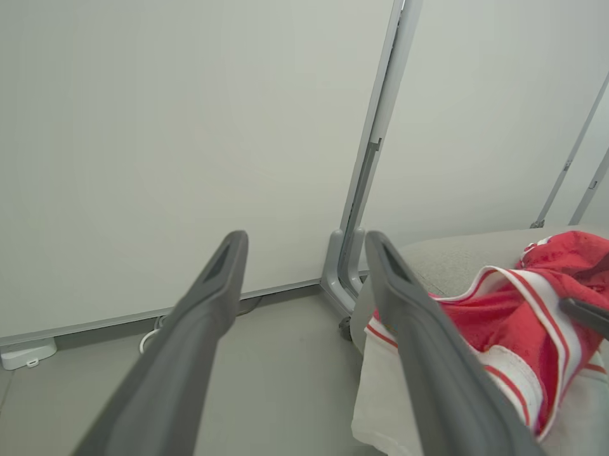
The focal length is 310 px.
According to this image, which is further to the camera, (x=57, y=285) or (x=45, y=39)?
(x=57, y=285)

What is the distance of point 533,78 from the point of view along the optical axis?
911 mm

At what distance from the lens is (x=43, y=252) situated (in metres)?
0.553

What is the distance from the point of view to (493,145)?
98.2 centimetres

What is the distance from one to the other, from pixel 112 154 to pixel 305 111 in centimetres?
37.4

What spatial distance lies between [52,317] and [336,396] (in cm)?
60.0

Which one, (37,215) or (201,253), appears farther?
(201,253)

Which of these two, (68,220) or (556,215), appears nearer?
(68,220)

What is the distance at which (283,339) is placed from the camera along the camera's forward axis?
80.1 centimetres

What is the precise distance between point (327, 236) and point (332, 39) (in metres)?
0.477

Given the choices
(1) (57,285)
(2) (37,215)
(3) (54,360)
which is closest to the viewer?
(2) (37,215)

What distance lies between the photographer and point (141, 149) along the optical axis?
54.8 cm

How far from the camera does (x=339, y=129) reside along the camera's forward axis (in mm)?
714

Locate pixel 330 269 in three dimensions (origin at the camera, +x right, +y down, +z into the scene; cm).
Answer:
(7.7, 12.2, 91.3)

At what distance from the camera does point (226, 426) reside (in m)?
0.587

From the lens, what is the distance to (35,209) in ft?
1.695

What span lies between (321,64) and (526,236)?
62.5cm

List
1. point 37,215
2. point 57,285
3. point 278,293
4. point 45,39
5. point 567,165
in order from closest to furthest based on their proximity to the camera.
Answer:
1. point 45,39
2. point 37,215
3. point 57,285
4. point 278,293
5. point 567,165

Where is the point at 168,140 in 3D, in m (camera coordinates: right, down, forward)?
(-0.246, -0.158, 0.562)

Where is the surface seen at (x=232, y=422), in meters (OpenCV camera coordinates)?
(-0.136, 0.370, 0.594)

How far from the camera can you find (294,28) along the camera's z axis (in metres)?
0.567

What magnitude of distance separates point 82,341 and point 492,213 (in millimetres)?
1359

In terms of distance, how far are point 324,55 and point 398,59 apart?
200 millimetres
